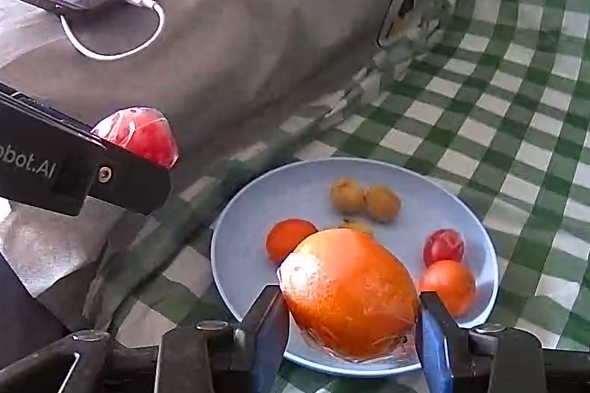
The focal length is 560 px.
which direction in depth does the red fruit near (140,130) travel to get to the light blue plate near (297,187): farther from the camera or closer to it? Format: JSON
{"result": "farther"}
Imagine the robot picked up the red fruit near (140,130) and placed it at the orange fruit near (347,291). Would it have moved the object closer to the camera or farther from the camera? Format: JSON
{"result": "closer"}
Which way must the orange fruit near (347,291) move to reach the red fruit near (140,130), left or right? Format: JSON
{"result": "left"}
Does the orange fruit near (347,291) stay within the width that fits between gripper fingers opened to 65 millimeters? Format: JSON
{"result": true}
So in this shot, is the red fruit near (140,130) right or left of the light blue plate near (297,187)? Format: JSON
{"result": "left"}
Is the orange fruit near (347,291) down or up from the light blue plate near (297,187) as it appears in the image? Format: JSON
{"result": "down"}
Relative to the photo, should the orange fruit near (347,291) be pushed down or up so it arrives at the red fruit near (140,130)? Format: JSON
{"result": "up"}
